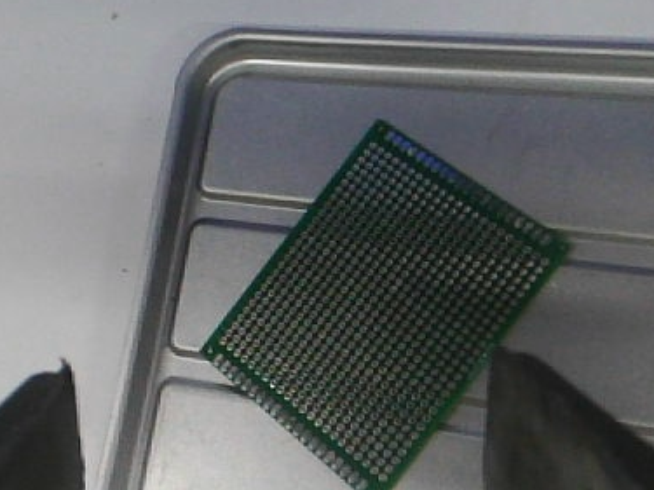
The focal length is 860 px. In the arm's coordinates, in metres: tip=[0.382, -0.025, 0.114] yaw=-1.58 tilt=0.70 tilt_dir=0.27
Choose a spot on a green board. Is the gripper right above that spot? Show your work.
Green board: pixel (384, 300)
Spot straight below the gripper: (383, 443)
Gap right in the image ≈ 0.003 m
Gap up in the image ≈ 0.035 m
Image right, in the arm's axes = (cos(yaw), sin(yaw)) = (cos(-1.58), sin(-1.58)) = (-0.009, -1.000)
Image up, in the arm's axes = (-sin(yaw), cos(yaw)) = (1.000, -0.009)
Move = gap right · image right + gap up · image up = 0.003 · (-0.009, -1.000) + 0.035 · (1.000, -0.009) = (0.035, -0.003) m
New position = tip + move = (0.382, -0.025) + (0.035, -0.003) = (0.417, -0.028) m
Length of the move = √(0.035² + (-0.003)²) = 0.035 m
Lined up (within 0.02 m)? 0.035 ≥ 0.02, so no
